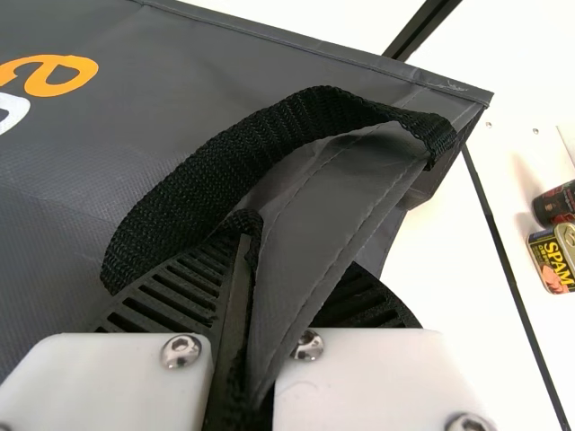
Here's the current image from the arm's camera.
Is pixel [549, 277] located more distant from the camera compared to pixel [438, 304]? Yes or no?
=> yes
Please compute the straight-line distance between pixel [501, 175] and pixel [549, 277]. In inches, please. Roughly is fine. Just the number.
=> 7
Could you check if pixel [509, 224] is closer to the camera than 40 inches? Yes or no?
=> yes
Please report the distance between the lens and pixel [499, 224]. In inches, please. Roughly is fine. Just the number.
=> 20
